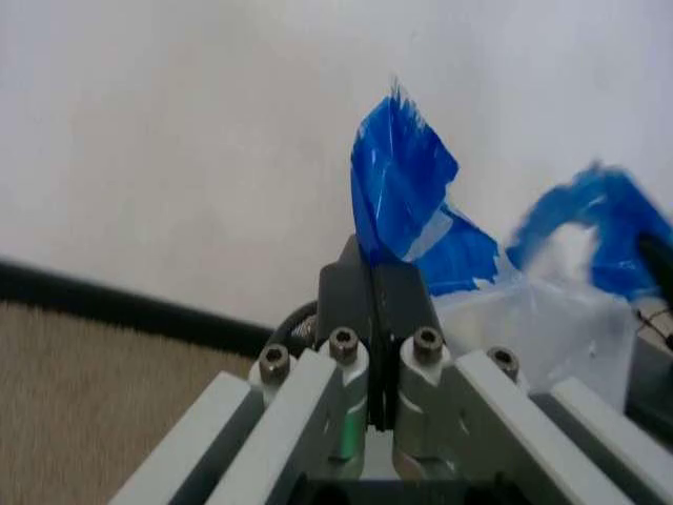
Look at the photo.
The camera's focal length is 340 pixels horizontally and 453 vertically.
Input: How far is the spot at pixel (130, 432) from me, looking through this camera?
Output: I'd say 41.0 cm.
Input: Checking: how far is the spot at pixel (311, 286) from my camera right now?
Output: Maybe 54.7 cm.
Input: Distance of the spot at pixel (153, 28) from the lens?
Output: I'd estimate 36.6 cm.
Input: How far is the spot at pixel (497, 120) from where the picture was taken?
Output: About 48.1 cm from the camera.
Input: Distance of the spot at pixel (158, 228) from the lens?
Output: The spot at pixel (158, 228) sits about 46.2 cm away.
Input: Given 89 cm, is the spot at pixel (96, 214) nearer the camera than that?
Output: Yes
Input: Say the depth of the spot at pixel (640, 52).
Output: Somewhere near 47.2 cm.
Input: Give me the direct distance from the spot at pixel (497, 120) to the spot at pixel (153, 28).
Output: About 44.7 cm.
